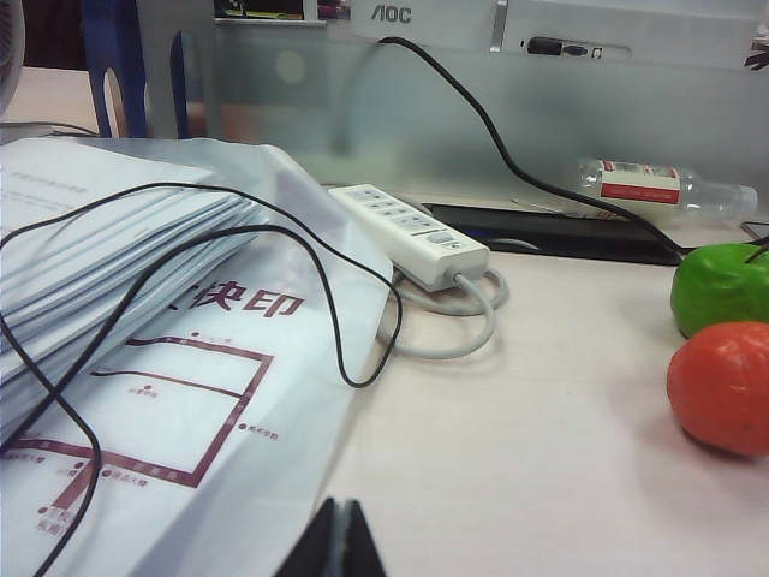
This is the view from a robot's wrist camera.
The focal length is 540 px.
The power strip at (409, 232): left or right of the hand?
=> Right
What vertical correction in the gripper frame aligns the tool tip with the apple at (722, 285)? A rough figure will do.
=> Down: 0.10 metres
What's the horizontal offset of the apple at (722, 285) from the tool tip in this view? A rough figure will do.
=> Right: 0.23 metres
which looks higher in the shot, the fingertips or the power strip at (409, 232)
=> The power strip at (409, 232)
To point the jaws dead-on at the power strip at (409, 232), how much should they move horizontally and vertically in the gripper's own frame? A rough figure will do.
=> Right: 0.02 metres, down: 0.10 metres
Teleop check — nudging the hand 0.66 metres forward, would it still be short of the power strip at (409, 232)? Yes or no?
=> No
